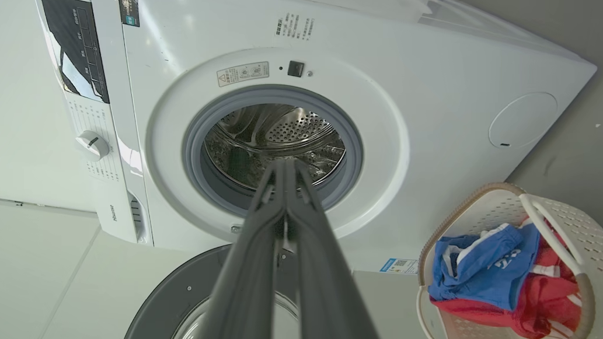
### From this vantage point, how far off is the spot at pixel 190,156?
I'd say 0.522 m.

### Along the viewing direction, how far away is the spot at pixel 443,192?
It's roughly 0.595 m from the lens.

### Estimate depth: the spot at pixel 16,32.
It's 0.949 m away.

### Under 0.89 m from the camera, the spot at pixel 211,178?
yes

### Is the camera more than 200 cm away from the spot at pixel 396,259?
no

